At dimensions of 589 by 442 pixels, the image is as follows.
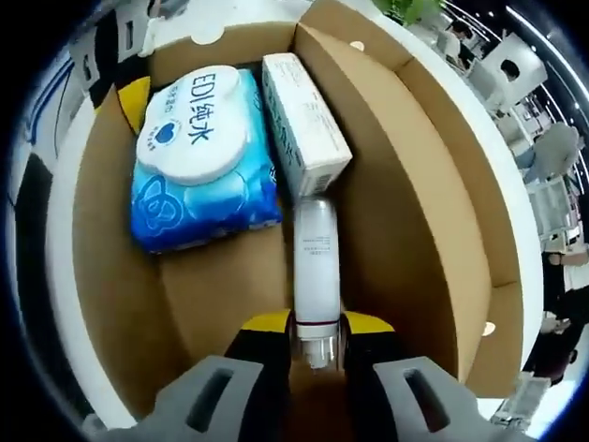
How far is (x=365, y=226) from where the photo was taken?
106mm

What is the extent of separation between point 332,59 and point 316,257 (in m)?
0.12

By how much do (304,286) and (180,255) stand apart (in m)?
0.09

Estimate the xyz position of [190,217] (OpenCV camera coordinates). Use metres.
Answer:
(-0.056, -0.002, 0.095)

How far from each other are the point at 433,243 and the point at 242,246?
11.9cm

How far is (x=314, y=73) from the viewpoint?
110 millimetres

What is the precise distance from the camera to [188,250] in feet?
0.43

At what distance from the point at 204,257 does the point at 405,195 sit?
0.13 m

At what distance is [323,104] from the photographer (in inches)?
4.13

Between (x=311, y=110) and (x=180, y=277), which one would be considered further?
(x=180, y=277)

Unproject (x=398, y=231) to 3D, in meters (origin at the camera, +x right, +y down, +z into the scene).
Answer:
(0.048, 0.005, 0.082)

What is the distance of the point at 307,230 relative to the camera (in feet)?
0.39

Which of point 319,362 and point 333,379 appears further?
point 333,379

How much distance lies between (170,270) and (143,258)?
0.081ft

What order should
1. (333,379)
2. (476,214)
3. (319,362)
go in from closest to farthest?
(319,362) → (333,379) → (476,214)

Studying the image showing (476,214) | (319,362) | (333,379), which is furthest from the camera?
(476,214)

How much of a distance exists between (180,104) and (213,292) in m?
0.13

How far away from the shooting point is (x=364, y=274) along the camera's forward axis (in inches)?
4.58

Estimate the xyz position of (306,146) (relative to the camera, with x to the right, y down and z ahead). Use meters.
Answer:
(0.006, -0.038, 0.095)

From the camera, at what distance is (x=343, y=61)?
0.09 m

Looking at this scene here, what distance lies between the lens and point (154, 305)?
10.0 cm

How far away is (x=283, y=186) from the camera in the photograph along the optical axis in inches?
6.00

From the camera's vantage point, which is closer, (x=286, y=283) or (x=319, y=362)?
(x=319, y=362)
